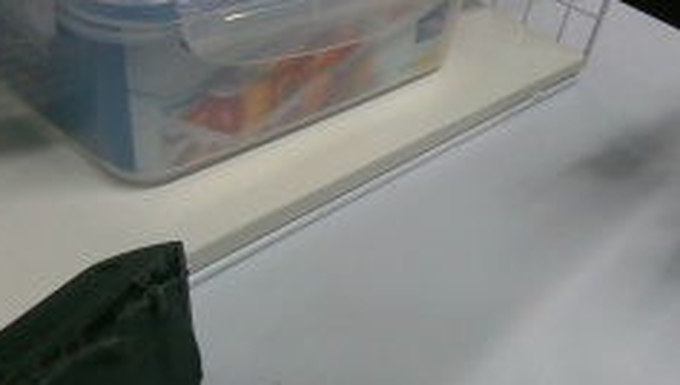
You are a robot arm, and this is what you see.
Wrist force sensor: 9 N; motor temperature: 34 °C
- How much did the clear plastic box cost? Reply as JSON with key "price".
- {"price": "can't tell from the photo"}
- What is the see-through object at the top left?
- A clear plastic box
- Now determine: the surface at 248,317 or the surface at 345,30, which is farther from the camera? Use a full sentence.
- Depth comparison of the surface at 248,317 and the surface at 345,30: the farther is the surface at 345,30.
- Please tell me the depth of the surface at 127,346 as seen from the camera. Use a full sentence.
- From where the picture was taken, the surface at 127,346 is about 7.7 centimetres away.
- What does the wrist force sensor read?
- The wrist force sensor reads 9 N.
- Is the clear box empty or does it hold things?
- It holds things
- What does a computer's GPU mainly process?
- Graphics and parallel computations
